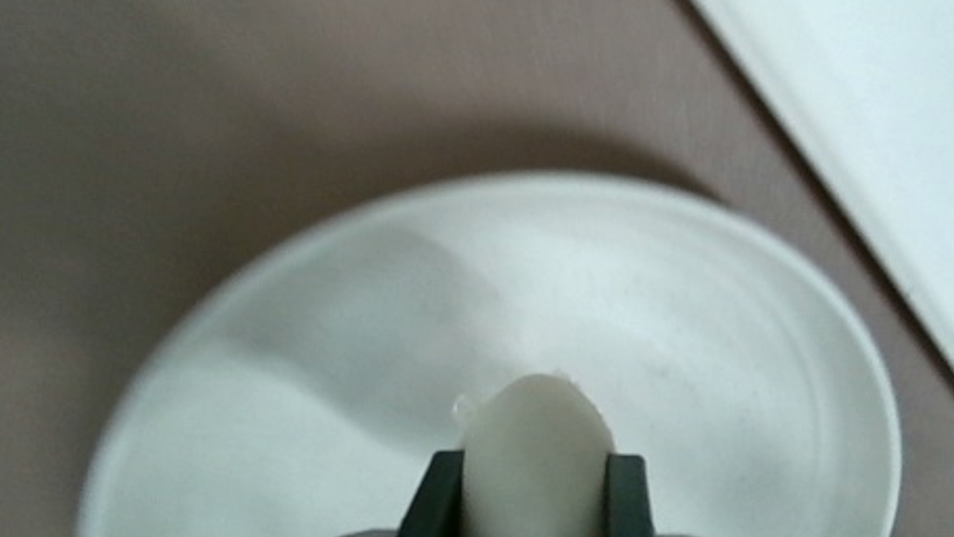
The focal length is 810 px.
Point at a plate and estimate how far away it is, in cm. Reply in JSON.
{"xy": [280, 427], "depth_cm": 18.1}
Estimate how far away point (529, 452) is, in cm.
13.9
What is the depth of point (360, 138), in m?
0.178
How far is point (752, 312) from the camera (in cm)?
19.0
